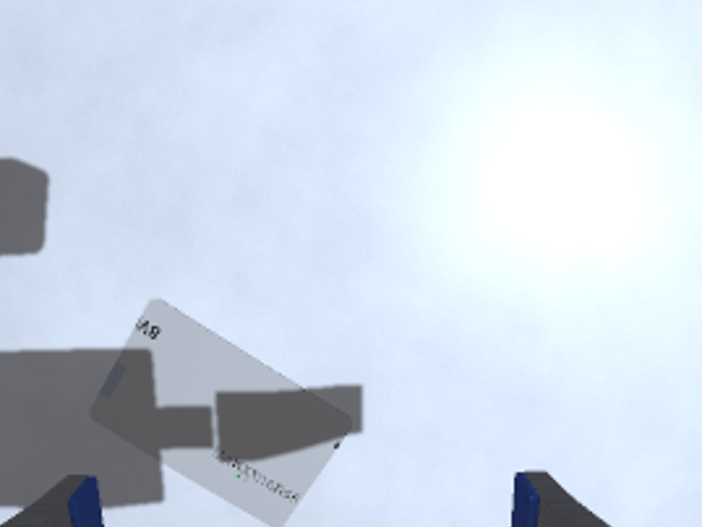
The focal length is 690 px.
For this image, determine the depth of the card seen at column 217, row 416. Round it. 24 centimetres
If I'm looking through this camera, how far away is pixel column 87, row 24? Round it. 23 centimetres
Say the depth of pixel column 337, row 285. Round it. 24 centimetres
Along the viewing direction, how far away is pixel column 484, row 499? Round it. 25 centimetres
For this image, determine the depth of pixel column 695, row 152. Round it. 24 centimetres
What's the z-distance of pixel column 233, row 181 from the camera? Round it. 24 centimetres
